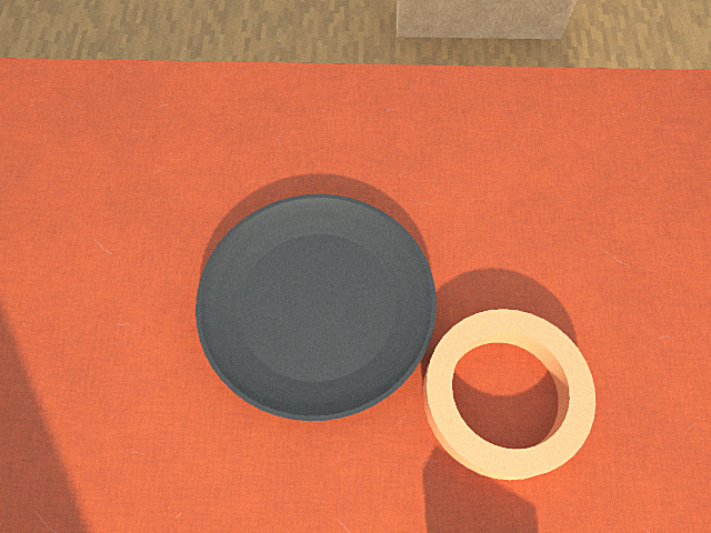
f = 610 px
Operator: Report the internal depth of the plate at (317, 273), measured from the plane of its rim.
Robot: 0.5 inches
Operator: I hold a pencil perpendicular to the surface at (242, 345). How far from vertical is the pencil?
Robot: 17 deg
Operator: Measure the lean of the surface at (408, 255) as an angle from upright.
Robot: 63 deg
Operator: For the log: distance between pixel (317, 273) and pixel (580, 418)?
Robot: 8.0 inches
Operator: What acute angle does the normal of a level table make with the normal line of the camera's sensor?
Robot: 23 deg
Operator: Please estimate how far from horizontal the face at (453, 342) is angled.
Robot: 0 deg
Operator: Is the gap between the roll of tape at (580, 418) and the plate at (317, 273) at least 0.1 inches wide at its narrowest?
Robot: yes
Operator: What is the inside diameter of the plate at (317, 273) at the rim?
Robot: 6.4 inches
